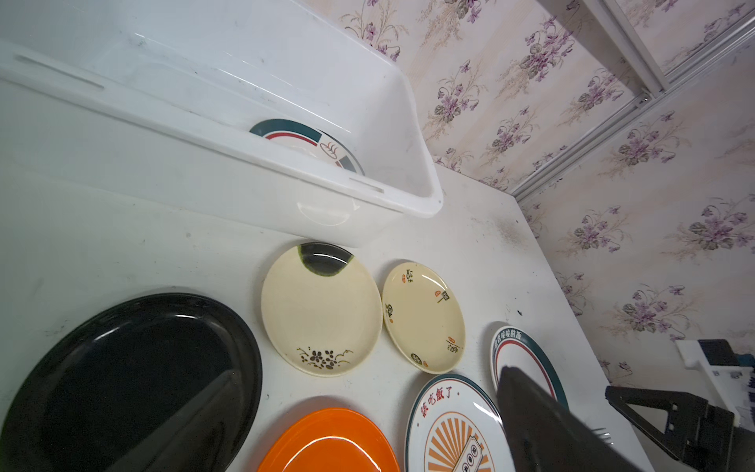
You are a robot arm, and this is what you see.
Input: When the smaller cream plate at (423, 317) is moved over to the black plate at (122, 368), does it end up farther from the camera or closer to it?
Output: Closer.
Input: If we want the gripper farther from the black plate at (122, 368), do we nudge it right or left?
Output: Right.
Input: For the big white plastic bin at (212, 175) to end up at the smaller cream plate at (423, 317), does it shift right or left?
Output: Right.
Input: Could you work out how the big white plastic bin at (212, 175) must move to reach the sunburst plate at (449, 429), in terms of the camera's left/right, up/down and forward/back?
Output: Right by 24.1 cm, then down by 27.5 cm, then forward by 8.4 cm.
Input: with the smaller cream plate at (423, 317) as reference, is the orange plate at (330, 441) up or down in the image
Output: Down.
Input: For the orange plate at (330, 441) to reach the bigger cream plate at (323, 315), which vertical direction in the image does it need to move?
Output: Up.
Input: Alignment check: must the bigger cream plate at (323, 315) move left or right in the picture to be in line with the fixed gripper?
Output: Right.
